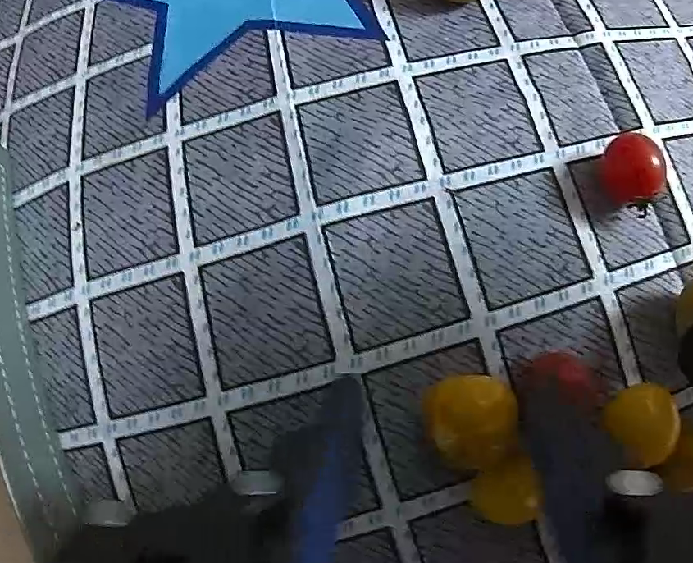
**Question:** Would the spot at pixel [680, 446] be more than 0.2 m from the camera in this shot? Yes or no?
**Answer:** no

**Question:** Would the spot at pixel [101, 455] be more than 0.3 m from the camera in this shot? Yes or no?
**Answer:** no

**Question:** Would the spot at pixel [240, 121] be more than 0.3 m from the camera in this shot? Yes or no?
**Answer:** no

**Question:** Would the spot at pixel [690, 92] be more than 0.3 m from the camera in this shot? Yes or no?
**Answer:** no

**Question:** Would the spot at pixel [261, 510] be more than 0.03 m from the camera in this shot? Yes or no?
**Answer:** yes

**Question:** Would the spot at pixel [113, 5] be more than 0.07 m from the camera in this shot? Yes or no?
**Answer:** yes

